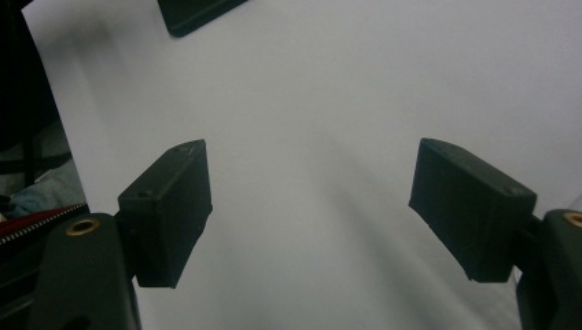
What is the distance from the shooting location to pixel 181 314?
0.529 ft

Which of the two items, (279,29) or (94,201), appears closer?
(94,201)

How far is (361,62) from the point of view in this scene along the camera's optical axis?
204 mm

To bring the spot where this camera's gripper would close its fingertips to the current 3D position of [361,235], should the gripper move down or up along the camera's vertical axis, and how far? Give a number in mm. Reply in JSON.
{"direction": "down", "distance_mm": 30}

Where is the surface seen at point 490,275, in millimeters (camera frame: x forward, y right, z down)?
(77, 52, 29)

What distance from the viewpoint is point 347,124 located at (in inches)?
7.30

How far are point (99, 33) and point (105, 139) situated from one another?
0.157m

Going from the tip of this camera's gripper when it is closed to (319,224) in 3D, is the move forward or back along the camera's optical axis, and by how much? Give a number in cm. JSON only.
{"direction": "forward", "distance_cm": 5.0}

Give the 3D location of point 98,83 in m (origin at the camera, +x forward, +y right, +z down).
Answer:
(0.282, -0.183, -0.078)

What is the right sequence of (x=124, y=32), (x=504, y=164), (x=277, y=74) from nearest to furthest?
(x=504, y=164) → (x=277, y=74) → (x=124, y=32)

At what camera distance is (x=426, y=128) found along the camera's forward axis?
0.170 metres

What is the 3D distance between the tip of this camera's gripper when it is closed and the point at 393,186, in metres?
0.067

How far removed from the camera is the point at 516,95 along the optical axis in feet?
0.536

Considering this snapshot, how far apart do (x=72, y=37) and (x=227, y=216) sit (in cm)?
31.5

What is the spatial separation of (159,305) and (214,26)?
0.752ft

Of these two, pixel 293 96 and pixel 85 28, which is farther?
pixel 85 28

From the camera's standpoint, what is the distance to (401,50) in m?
0.200

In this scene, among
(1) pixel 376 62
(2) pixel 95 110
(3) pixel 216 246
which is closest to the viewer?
(3) pixel 216 246

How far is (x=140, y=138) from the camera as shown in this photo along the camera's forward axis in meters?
0.232

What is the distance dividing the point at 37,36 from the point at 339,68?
386 mm

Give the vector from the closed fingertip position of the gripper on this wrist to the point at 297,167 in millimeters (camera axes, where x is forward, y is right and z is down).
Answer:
(69, -5, -5)

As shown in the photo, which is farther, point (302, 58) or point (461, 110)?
point (302, 58)

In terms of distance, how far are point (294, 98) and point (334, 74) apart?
0.032 metres

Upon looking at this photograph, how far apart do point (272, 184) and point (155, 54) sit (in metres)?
0.188

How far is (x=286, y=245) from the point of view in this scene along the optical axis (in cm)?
16.2

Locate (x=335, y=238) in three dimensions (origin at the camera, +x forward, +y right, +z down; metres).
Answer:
(0.156, 0.024, 0.039)

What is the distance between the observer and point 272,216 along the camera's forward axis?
17.2 centimetres
